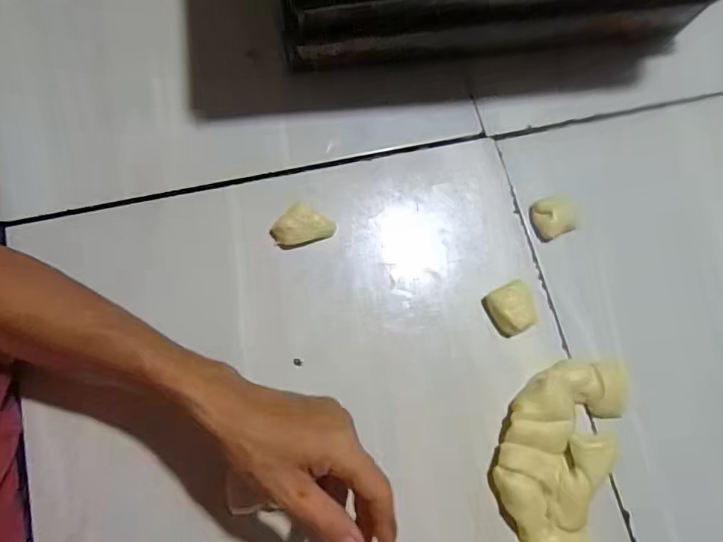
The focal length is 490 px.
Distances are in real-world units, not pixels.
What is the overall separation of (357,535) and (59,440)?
27.3cm

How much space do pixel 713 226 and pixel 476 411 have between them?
1.413ft

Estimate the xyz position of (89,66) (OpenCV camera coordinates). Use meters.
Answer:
(-0.289, -0.217, 0.496)

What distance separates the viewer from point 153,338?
0.336 metres

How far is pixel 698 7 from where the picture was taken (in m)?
0.539

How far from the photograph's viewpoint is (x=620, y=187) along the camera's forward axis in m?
0.663

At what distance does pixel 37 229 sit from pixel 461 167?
16.78 inches

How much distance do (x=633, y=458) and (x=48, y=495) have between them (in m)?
0.692

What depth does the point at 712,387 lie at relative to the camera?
0.680 metres

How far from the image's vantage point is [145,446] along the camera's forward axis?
0.430 m

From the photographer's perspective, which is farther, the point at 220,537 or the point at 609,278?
the point at 609,278

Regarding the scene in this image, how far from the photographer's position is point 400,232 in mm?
502

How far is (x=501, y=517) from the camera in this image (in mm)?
446

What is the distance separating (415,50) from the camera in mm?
506

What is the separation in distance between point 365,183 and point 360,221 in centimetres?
4.1

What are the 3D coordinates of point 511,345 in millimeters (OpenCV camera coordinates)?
(139, 70, 480)

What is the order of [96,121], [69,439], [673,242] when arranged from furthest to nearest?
[673,242]
[96,121]
[69,439]

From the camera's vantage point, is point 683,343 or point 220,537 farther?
point 683,343

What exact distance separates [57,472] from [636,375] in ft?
2.317

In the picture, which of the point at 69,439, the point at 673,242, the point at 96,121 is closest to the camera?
the point at 69,439

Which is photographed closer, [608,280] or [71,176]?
[71,176]

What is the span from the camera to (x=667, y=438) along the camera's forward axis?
2.262 ft

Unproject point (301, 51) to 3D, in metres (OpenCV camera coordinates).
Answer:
(-0.060, -0.220, 0.484)
